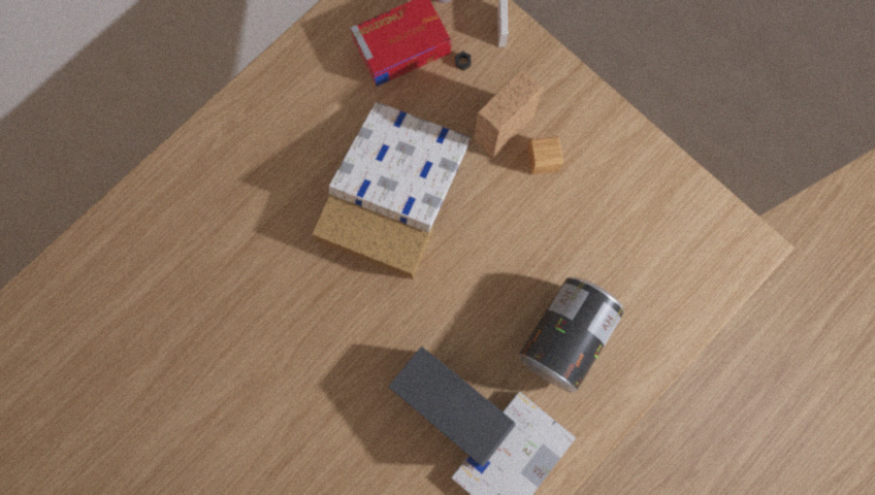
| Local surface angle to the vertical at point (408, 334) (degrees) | 90 |
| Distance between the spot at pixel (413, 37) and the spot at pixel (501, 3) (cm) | 11.6 |
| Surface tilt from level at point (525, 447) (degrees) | 0 |
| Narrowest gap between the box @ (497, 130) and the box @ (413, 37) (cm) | 9.9 |
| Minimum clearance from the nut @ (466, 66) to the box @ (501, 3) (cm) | 3.8 |
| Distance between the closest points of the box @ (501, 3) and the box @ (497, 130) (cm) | 7.1 |
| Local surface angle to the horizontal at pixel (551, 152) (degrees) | 0 |
